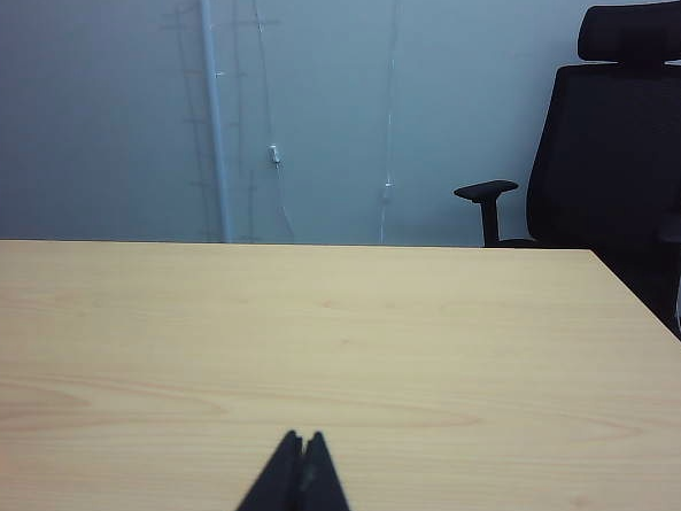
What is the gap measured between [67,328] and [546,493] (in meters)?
0.47

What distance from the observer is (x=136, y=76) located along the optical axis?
1890 millimetres

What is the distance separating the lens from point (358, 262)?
0.72 meters

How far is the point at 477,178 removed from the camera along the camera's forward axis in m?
1.94

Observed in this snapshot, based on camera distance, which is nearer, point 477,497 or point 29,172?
point 477,497

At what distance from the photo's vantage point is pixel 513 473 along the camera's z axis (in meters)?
0.35

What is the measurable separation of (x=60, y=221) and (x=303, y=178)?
992mm

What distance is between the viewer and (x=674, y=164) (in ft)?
4.60

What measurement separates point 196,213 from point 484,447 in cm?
184.3

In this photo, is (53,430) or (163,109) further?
(163,109)

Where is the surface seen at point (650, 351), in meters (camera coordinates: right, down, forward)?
(0.294, 0.092, 0.491)

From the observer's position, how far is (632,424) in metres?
0.39

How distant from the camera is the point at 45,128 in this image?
6.484 feet

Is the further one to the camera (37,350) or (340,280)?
(340,280)

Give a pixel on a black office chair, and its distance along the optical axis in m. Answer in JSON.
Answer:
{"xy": [625, 149], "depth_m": 1.487}

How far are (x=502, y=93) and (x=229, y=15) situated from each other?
3.224 feet

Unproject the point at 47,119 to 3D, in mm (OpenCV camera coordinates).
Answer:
(-1079, -500, 1965)

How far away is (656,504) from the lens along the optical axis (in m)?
0.32
